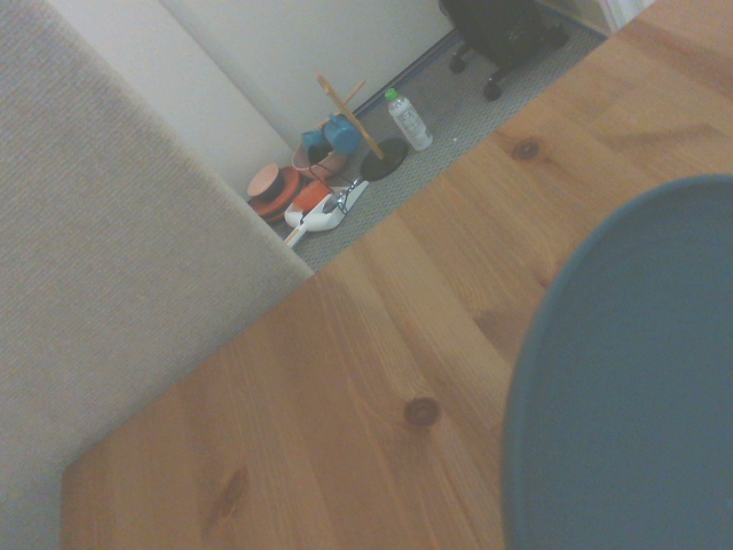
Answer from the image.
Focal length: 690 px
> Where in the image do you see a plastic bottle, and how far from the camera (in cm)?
(409, 122), 217 cm
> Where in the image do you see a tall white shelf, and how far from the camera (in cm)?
I'd need a view that shows the tall white shelf, and this one doesn't.
